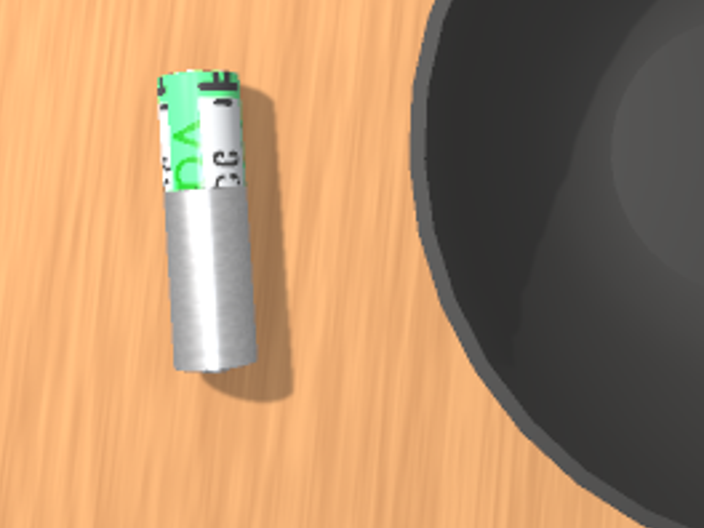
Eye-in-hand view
Query: What's the camera's distance to point (244,222)?
Options: 240 mm | 65 mm | 124 mm | 34 mm
Result: 240 mm
Query: how far is point (622,273) from the battery at (206,220) in real life
Options: 46 mm | 94 mm
Result: 94 mm
Query: If I'm looking through this camera, how far away is point (212,313)?
Options: 235 mm | 53 mm | 87 mm | 143 mm
Result: 235 mm
Query: Say the depth of the battery at (206,220).
Options: 234 mm | 331 mm
Result: 234 mm
Query: I'd like to know the distance between point (380,164) and point (244,222).
Options: 56 mm | 90 mm | 145 mm | 35 mm
Result: 35 mm
Query: depth from camera for point (545,372)
Options: 136 mm | 356 mm | 220 mm
Result: 220 mm
Query: What's the distance to point (622,273) from the camera position?
Options: 244 mm | 118 mm
Result: 244 mm
